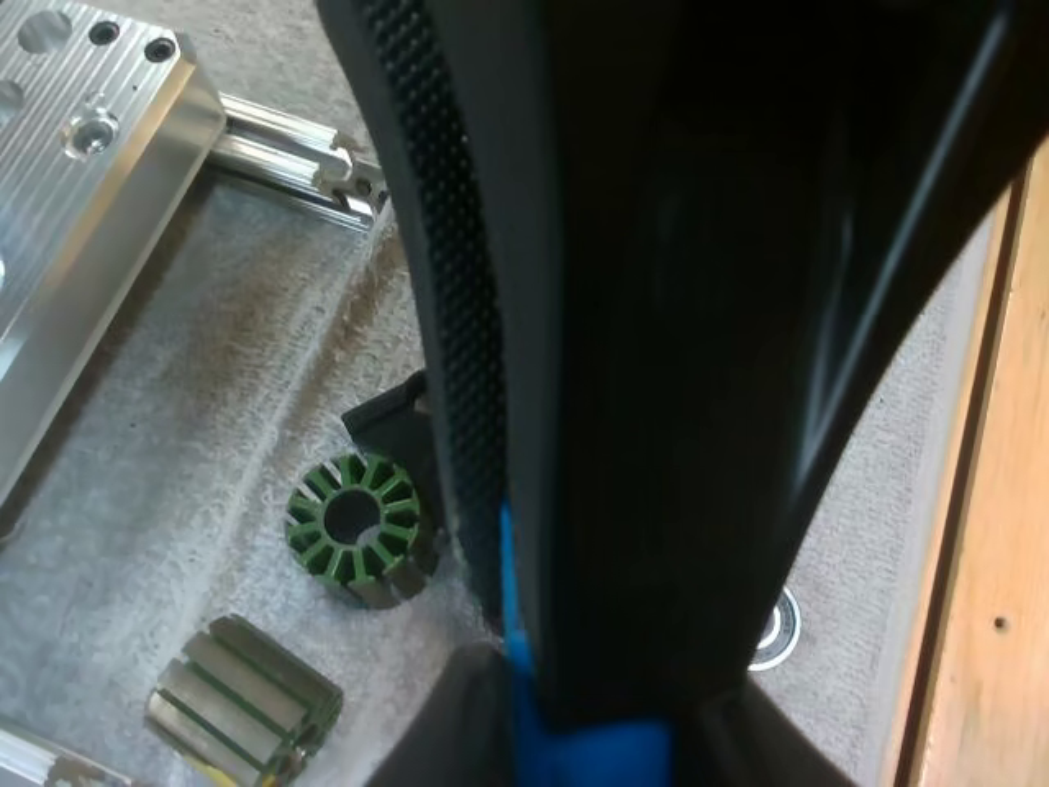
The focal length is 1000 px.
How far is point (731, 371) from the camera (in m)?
0.065
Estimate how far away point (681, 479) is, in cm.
6.8
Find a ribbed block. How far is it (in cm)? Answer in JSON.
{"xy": [248, 697], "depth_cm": 27.8}
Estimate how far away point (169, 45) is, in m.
0.335
